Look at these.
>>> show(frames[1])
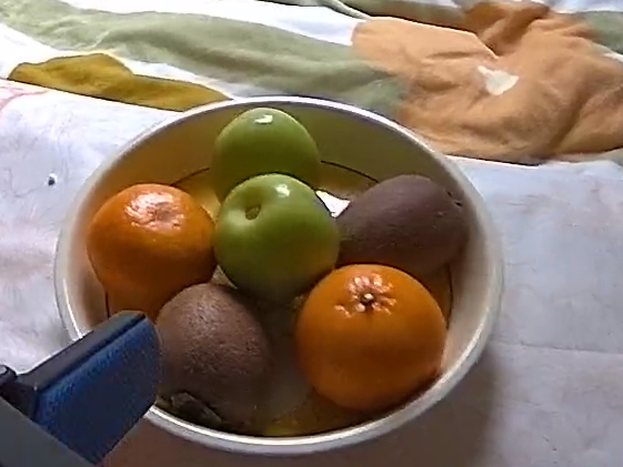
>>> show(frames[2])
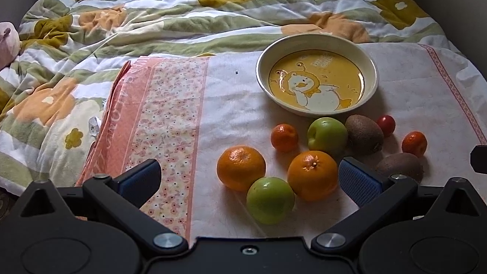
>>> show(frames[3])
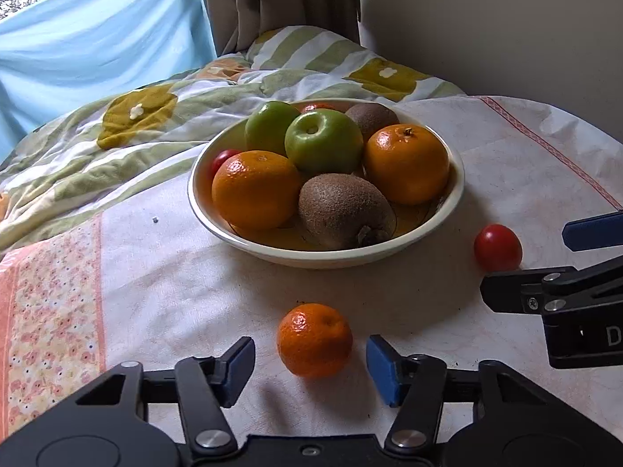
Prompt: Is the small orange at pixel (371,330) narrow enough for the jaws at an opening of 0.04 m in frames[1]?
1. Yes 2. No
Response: 2.

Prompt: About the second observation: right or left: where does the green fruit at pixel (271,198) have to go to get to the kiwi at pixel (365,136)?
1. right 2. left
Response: 1.

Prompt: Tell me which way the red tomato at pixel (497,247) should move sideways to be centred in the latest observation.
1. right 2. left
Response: 2.

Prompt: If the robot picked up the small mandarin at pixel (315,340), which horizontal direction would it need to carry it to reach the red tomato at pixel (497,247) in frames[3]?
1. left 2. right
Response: 2.

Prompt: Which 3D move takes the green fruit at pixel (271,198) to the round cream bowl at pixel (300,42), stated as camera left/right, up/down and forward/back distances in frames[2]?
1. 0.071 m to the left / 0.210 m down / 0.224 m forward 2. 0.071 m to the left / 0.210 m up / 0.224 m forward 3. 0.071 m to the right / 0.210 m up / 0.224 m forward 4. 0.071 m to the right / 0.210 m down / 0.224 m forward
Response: 3.

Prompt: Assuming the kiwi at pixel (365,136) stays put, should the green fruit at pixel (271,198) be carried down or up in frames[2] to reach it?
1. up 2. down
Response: 1.

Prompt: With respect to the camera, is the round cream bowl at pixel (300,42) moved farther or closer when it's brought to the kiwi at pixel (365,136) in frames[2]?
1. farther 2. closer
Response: 2.

